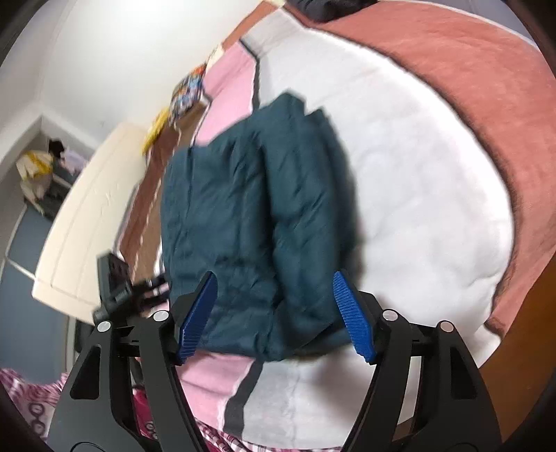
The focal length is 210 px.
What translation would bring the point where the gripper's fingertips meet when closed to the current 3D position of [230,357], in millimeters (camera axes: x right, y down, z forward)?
(-58, 130, 99)

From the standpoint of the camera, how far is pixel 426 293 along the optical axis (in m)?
0.131

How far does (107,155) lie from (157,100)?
668 mm

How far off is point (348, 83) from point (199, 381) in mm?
543

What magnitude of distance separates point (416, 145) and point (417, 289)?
15.1cm

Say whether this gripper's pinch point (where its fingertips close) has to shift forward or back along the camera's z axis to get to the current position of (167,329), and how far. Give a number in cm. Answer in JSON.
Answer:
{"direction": "back", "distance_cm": 5.9}

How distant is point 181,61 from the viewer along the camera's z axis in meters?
1.247

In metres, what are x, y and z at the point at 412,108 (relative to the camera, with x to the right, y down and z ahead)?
(0.175, -0.148, 0.204)

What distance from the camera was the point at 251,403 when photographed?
0.173 meters

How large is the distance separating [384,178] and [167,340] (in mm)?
223

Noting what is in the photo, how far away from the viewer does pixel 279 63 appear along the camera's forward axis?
631mm

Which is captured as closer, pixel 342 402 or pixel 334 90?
pixel 342 402

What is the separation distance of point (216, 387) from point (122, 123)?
91.85 inches

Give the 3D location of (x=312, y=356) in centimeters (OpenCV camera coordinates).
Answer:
(3.4, 12.2, 16.9)

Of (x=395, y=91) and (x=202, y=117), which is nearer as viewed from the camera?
(x=395, y=91)

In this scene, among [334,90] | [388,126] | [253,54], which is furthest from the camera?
[253,54]

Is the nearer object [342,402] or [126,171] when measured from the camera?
[342,402]

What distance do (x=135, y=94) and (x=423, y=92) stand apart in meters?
2.173

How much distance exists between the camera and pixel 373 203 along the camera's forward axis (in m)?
0.197

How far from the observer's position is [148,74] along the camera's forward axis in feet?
4.170

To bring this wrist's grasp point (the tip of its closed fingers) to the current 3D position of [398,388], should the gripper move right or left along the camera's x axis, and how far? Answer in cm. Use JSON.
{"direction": "right", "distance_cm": 3.5}

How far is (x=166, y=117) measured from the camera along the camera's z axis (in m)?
1.452

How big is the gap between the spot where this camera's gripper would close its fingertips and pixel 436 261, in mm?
129

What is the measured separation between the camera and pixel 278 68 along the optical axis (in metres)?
0.597

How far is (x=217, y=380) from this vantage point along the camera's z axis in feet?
0.715

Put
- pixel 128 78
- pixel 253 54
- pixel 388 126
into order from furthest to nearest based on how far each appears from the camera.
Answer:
1. pixel 128 78
2. pixel 253 54
3. pixel 388 126

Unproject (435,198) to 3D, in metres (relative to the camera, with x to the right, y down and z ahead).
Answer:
(0.145, -0.024, 0.155)
